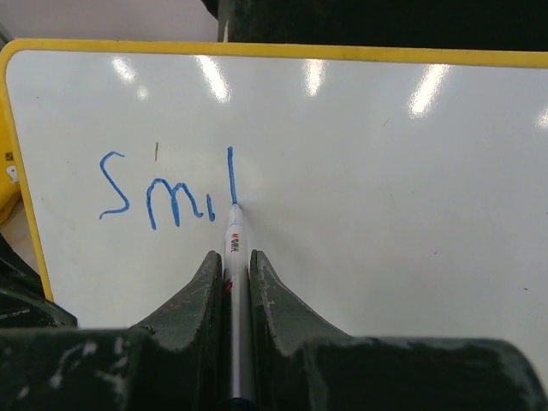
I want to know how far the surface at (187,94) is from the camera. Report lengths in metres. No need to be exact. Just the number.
0.19
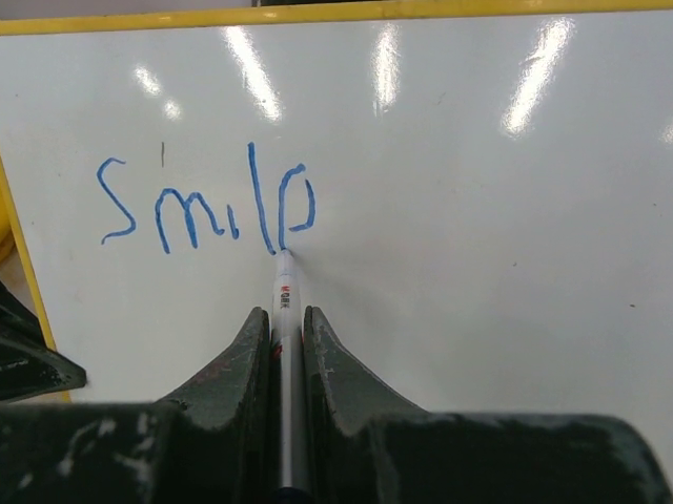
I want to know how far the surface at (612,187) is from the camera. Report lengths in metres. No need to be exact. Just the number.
0.16
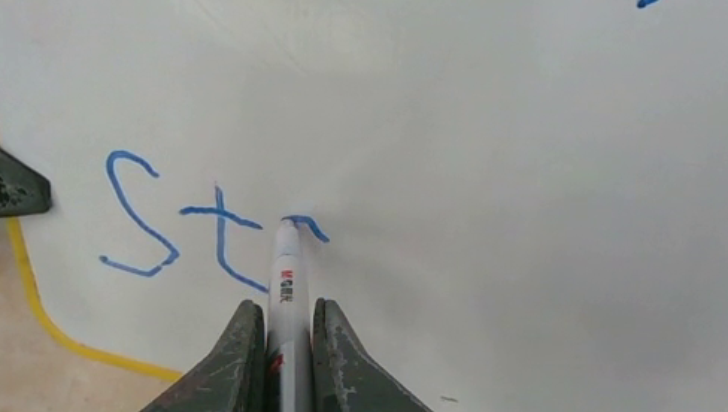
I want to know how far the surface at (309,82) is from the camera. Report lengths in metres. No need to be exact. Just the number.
0.18
